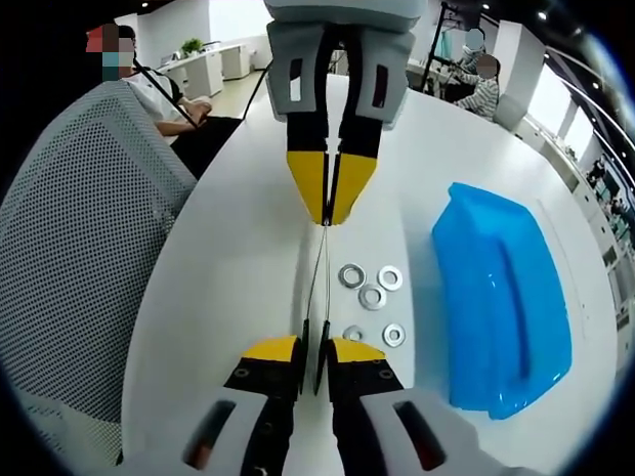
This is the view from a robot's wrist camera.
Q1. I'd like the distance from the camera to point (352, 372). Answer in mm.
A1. 72 millimeters.

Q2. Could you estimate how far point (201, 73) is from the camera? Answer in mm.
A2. 2034 millimeters.

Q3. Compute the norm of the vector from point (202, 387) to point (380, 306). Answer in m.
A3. 0.129 meters.

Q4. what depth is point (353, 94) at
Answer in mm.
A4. 98 millimeters.

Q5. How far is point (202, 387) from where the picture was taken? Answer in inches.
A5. 3.8 inches.

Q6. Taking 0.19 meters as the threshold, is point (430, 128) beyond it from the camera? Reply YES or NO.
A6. YES.

